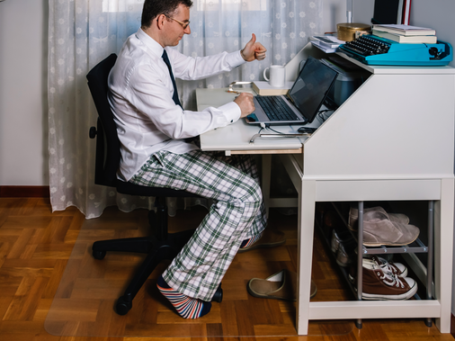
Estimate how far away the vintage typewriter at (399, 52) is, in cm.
190.8
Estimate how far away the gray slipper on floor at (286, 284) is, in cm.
233.2
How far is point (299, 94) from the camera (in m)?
2.285
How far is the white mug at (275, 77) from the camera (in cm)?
267.2
